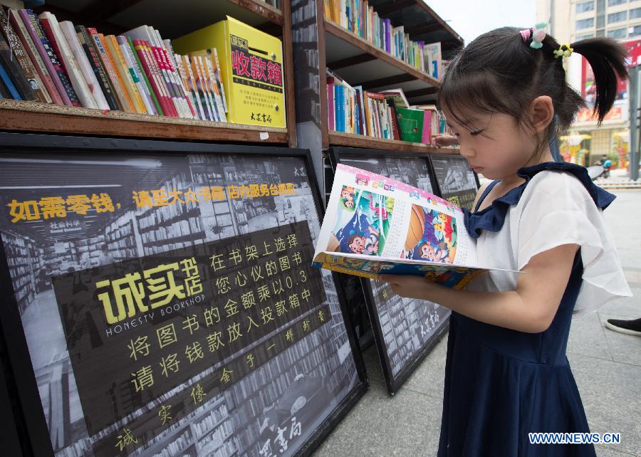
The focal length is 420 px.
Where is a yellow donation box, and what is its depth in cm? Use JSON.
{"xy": [244, 70], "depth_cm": 109.6}
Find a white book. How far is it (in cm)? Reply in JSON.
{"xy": [70, 64], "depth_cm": 79.4}
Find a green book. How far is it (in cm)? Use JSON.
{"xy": [144, 77], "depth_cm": 91.4}
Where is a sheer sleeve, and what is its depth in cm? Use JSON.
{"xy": [570, 226], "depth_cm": 54.3}
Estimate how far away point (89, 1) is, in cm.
105.2
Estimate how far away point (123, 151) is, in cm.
78.3
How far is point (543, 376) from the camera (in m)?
0.657
